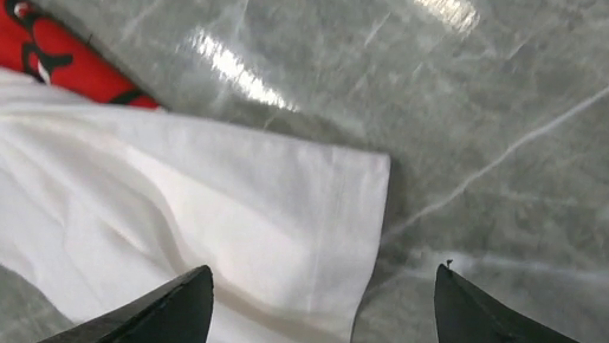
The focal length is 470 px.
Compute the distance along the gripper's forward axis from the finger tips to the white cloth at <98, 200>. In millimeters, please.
~73 millimeters

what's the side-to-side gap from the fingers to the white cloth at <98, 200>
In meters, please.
0.114 meters to the left

